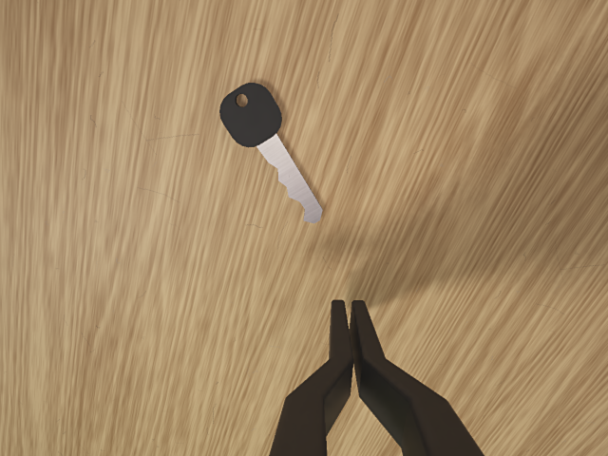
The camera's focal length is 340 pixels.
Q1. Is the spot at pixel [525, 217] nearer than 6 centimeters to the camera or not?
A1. no

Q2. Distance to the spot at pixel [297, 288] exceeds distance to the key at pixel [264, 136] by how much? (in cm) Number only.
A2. 2.5

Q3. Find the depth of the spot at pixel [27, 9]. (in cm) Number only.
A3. 9.8

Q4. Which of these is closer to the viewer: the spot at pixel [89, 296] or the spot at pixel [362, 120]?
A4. spot at pixel [362, 120]

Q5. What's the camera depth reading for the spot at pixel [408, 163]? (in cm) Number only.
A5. 11.8

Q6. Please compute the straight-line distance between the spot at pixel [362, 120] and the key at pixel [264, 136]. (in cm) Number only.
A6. 3.3

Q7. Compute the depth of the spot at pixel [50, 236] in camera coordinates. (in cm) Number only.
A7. 12.4

